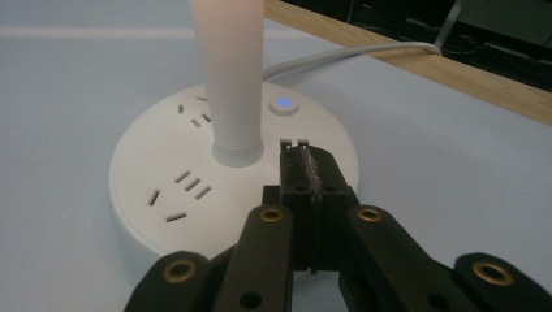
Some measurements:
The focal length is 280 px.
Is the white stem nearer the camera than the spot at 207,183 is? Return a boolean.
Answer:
true
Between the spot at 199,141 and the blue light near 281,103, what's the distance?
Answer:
4.9 cm
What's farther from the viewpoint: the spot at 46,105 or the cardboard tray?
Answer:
This photo doesn't show any cardboard tray.
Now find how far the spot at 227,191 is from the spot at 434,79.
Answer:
25.9 cm
